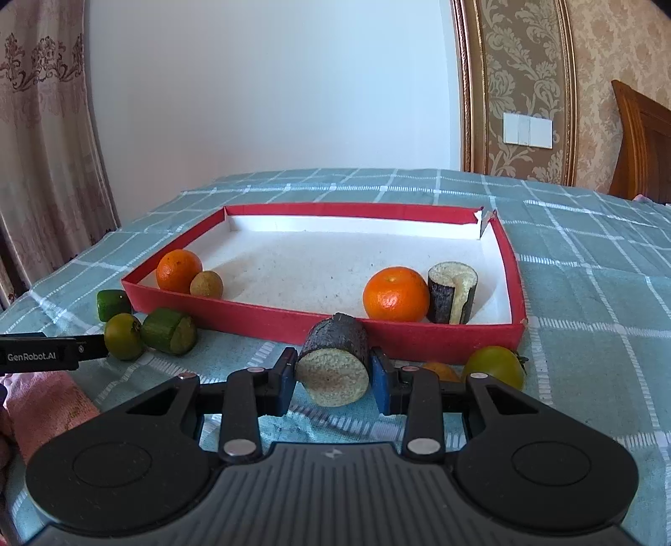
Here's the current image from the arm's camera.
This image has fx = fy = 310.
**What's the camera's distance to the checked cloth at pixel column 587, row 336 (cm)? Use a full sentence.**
From where the picture was taken, the checked cloth at pixel column 587, row 336 is about 17.2 centimetres away.

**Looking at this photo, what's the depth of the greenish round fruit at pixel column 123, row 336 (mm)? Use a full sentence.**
The greenish round fruit at pixel column 123, row 336 lies at roughly 187 millimetres from the camera.

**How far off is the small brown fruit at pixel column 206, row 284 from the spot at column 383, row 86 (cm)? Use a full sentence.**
In the real scene, the spot at column 383, row 86 and the small brown fruit at pixel column 206, row 284 are separated by 79.4 centimetres, point to point.

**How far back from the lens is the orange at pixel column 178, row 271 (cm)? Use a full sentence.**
The distance from the camera to the orange at pixel column 178, row 271 is 23.9 centimetres.

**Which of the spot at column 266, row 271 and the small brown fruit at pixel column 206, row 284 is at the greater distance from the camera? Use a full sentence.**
Seen from the camera, of the spot at column 266, row 271 and the small brown fruit at pixel column 206, row 284 the further one is the spot at column 266, row 271.

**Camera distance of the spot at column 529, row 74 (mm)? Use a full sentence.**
Seen from the camera, the spot at column 529, row 74 lies at a depth of 607 millimetres.

